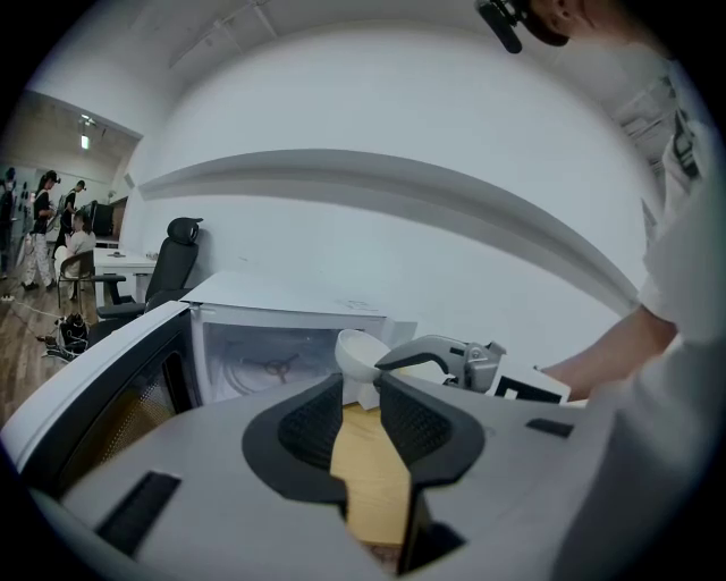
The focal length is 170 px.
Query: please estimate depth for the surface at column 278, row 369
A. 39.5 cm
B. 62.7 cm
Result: A
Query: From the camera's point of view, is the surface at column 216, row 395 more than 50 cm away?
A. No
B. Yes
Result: A
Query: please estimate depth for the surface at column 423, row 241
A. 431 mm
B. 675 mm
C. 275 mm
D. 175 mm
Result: B
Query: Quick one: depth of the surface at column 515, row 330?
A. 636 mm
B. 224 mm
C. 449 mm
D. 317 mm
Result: A
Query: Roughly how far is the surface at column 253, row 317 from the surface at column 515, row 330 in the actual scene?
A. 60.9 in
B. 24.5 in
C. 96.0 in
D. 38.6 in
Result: D
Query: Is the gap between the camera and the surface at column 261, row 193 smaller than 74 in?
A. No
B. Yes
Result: B
